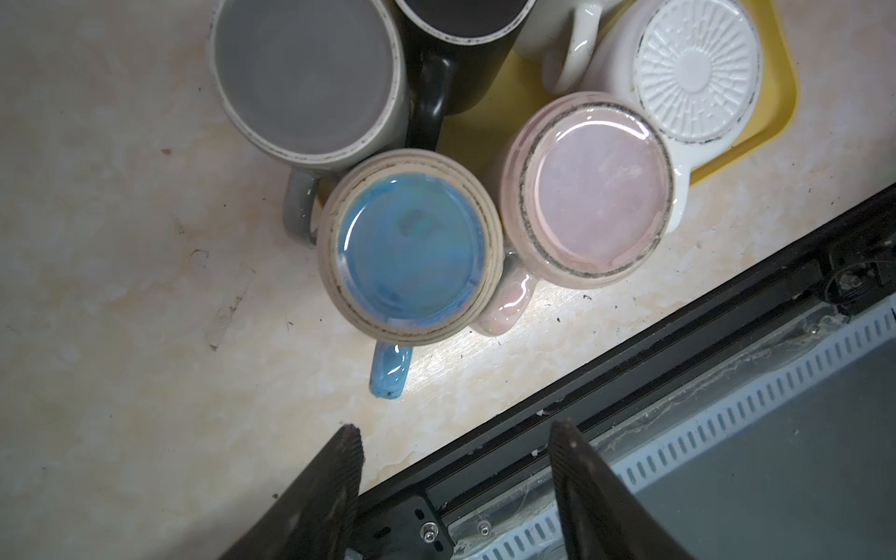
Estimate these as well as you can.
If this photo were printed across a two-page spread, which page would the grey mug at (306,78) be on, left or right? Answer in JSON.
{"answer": "left"}
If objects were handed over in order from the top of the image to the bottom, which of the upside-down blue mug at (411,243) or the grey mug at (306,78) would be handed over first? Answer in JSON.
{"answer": "the grey mug"}
